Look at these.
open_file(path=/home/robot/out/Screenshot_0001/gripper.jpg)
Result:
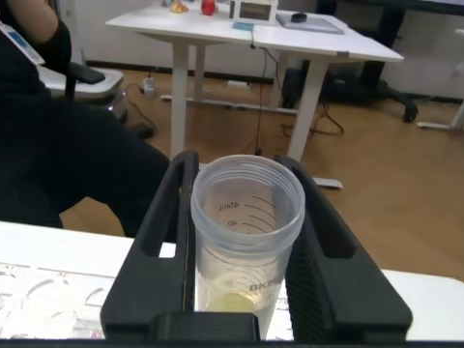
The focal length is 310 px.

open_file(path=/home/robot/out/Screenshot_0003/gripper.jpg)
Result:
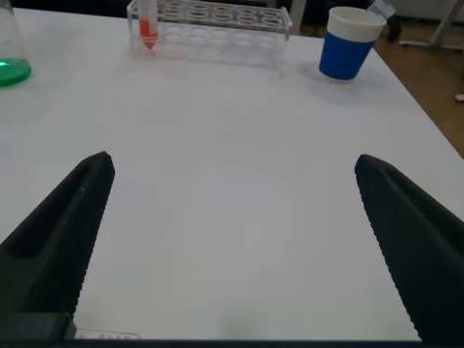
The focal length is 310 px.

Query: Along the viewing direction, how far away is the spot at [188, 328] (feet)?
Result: Roughly 0.7ft
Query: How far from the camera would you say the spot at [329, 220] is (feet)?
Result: Roughly 1.0ft
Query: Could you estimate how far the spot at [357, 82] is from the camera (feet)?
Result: Roughly 1.7ft
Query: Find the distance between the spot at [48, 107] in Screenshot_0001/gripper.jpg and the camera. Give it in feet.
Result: Roughly 2.3ft
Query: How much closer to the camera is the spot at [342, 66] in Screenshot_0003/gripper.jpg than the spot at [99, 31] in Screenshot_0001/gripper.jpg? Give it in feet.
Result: 7.8ft
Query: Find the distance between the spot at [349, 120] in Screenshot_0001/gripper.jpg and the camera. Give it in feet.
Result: Roughly 8.1ft
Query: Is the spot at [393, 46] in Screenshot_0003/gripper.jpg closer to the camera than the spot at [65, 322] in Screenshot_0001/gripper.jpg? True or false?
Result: False
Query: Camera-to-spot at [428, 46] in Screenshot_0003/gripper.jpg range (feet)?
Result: Roughly 9.0ft
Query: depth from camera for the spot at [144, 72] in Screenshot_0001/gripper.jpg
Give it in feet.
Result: Roughly 9.8ft
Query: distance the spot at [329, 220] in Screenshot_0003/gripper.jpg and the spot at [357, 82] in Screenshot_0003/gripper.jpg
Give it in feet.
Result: Roughly 1.0ft
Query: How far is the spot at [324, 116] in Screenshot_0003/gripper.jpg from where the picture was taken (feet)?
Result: Roughly 1.4ft
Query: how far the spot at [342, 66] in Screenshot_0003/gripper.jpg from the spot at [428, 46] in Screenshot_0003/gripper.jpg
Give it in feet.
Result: Roughly 9.4ft
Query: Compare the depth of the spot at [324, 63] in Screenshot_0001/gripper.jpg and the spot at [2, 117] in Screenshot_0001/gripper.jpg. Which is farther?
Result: The spot at [324, 63] in Screenshot_0001/gripper.jpg
